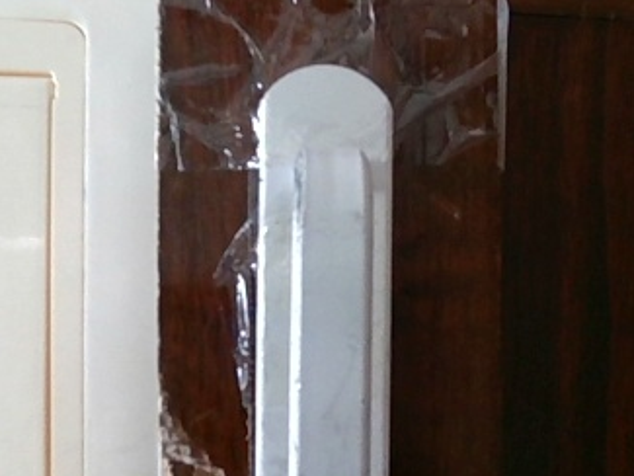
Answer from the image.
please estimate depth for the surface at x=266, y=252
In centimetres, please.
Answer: It's roughly 16.5 cm from the lens.
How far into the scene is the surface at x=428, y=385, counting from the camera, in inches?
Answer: About 7.2 in from the camera.
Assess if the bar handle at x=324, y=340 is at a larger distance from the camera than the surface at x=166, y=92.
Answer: nope
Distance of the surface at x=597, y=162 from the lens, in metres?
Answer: Depth: 0.278 m.
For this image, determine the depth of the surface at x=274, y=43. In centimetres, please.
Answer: I'd say 18.4 cm.
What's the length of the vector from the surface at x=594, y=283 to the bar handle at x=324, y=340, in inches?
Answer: Best guess: 6.5 in.
